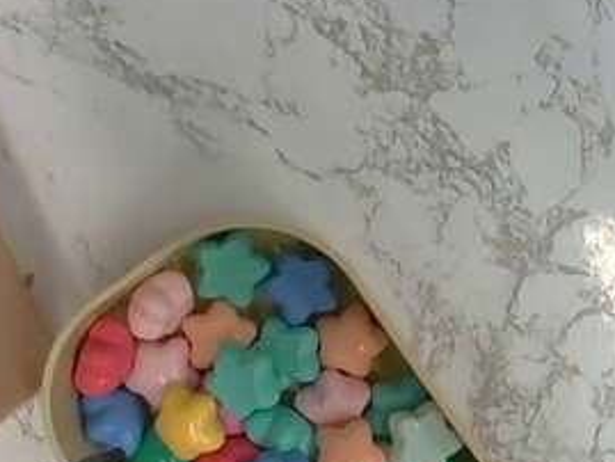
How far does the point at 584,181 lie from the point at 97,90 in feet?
0.525

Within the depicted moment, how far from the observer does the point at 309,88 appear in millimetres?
297

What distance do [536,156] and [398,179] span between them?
46 mm

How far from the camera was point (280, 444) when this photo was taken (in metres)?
0.273

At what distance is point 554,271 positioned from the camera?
0.298 meters

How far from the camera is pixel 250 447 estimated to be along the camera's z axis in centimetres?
27.8

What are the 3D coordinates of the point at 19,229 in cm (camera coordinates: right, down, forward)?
(-9.2, 0.0, 30.0)

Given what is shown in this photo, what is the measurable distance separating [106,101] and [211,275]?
0.214ft

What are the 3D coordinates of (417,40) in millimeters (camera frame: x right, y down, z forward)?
(36, -61, 296)

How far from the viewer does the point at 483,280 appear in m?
0.299

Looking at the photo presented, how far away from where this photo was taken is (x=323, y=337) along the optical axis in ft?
0.931

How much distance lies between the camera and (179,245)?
272 millimetres

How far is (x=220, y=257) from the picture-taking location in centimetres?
28.2

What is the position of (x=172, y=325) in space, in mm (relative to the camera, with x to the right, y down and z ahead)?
(-42, 30, 285)

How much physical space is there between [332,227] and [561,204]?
7.7cm

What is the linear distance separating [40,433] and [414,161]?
0.505 ft

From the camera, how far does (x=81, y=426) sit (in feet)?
0.918
